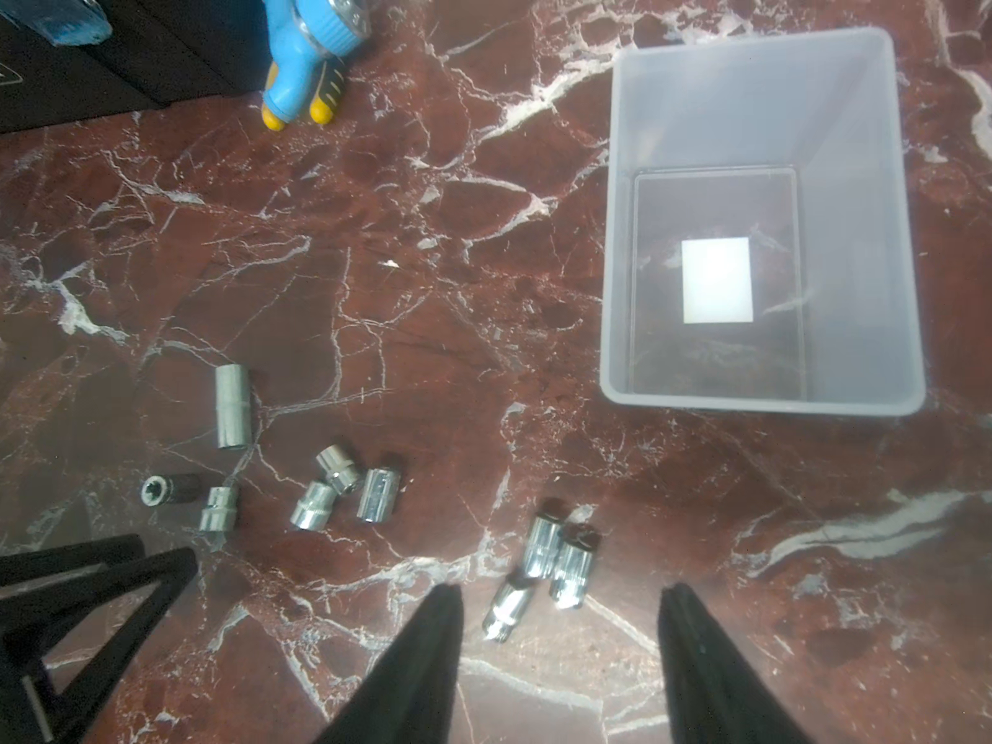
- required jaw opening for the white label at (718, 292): 3.6 centimetres
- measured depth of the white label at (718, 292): 22.9 centimetres
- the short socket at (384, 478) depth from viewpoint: 22.7 centimetres
